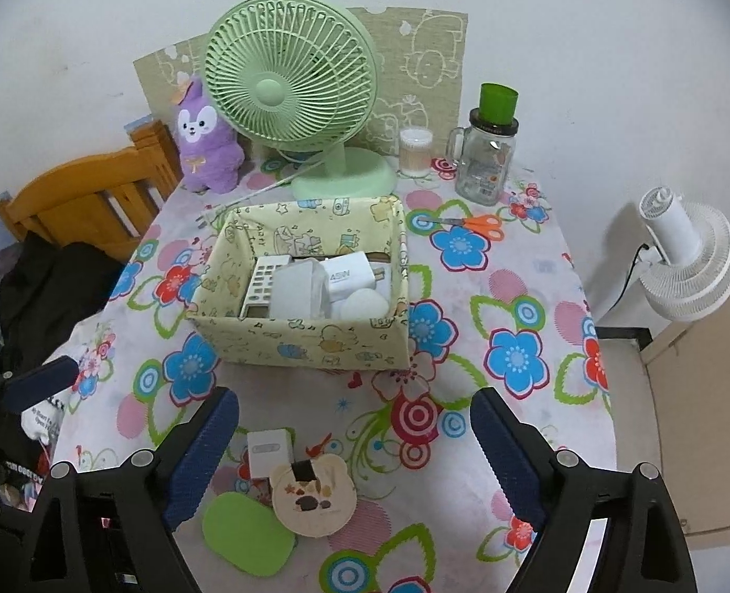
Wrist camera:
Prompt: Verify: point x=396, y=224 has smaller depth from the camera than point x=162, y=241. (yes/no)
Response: Yes.

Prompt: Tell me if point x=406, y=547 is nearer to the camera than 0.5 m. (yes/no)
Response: Yes.

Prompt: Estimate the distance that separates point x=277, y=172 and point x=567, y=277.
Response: Roughly 0.51 m.

